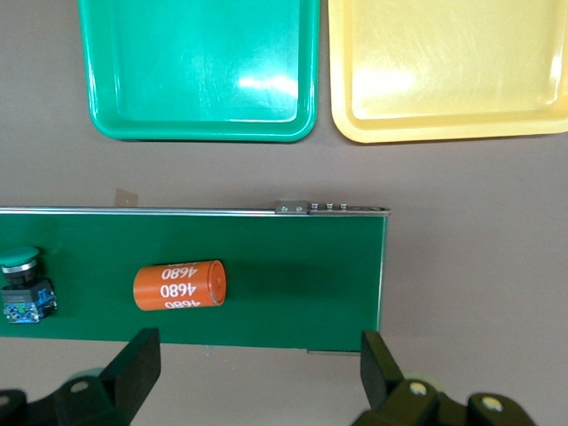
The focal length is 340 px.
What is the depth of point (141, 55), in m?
0.386
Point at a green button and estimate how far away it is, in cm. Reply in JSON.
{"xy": [14, 257], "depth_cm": 35.5}
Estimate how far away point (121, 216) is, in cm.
35.7
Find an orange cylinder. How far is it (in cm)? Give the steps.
Position in the image: (196, 284)
Edge pixels: (133, 289), (226, 282)
Span in the image = √((226 − 133)² + (289 − 282)²) = 93 px
Physical span ≈ 9.1 cm
Depth = focal length × physical span ÷ span in the image = 340 × 9.1 ÷ 93 = 33.3 cm
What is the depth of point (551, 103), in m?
0.362
